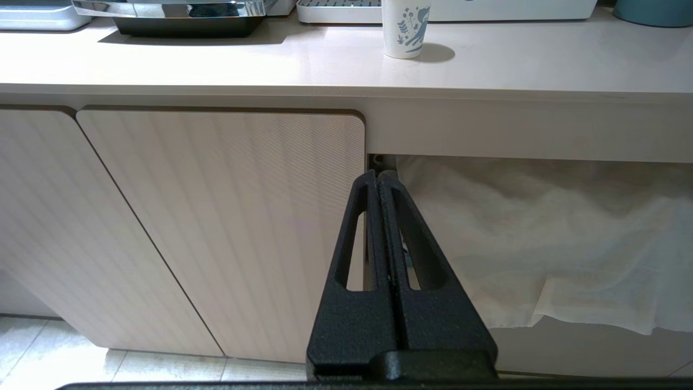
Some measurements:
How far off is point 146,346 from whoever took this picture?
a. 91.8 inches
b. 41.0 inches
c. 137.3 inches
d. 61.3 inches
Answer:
b
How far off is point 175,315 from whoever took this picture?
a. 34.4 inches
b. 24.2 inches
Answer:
a
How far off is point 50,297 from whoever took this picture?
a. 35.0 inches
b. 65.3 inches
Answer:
a
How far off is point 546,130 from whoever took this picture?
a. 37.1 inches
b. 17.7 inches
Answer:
b
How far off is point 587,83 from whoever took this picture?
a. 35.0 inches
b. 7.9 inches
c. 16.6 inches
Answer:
c
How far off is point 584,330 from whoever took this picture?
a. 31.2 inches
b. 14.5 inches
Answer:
a
